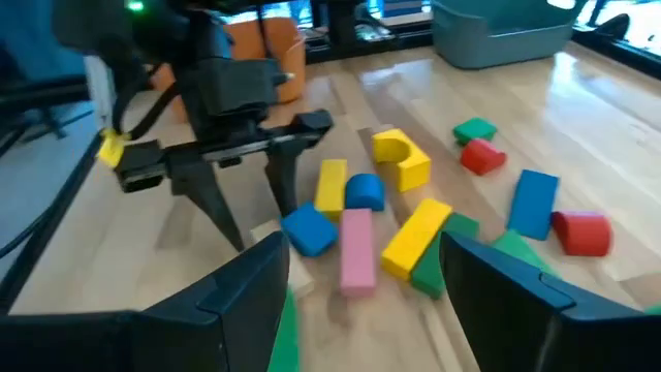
Of point (506, 257) and point (340, 277), which lies nearer to the camera?
Point (506, 257).
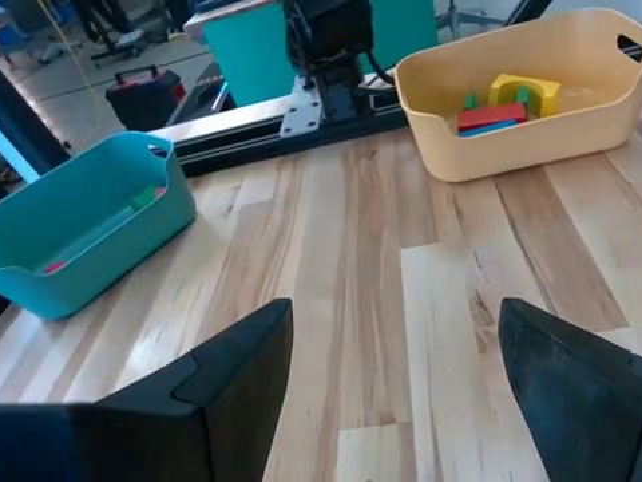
Of point (244, 419) and point (472, 433), which lies nearer to the camera?
Point (244, 419).
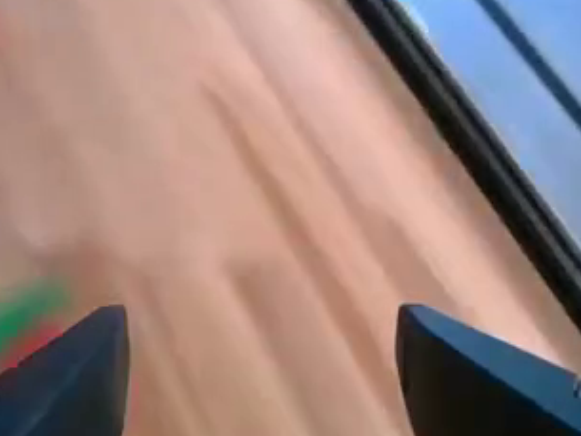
Of point (416, 391) and point (551, 6), which lies nearer to the camera?
Point (416, 391).
